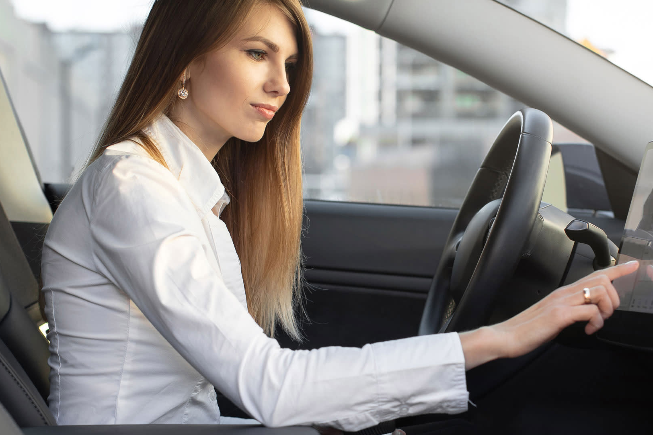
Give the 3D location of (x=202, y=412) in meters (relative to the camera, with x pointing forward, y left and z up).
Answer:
(1.30, 0.18, -0.28)

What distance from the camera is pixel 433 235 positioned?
85.4 inches

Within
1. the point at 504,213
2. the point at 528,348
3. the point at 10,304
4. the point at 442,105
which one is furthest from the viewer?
the point at 442,105

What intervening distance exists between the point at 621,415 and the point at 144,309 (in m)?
1.05

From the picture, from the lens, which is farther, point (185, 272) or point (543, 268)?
point (543, 268)

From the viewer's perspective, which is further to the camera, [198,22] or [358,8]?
[358,8]

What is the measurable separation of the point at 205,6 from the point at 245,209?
1.39 feet

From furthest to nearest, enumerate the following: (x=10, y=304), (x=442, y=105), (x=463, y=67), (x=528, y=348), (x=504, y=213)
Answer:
(x=442, y=105) > (x=463, y=67) > (x=10, y=304) > (x=504, y=213) > (x=528, y=348)

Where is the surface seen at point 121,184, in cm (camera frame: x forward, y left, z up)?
(112, 25, 4)

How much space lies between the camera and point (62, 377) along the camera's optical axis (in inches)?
48.8

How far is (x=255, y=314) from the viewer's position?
65.5 inches

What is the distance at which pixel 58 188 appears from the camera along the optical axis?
2528mm

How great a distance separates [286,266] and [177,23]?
0.51 m

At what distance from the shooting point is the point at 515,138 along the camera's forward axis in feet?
4.48

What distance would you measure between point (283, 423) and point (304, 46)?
0.72 meters

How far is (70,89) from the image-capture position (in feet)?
9.14

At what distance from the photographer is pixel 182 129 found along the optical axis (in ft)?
4.56

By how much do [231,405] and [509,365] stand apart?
714mm

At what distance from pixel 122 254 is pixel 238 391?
0.73 feet

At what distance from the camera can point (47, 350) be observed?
1.60 metres

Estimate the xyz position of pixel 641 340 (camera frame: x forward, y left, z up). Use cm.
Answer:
(102, -37, -15)

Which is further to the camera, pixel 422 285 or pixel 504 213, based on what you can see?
pixel 422 285

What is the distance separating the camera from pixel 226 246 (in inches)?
51.7
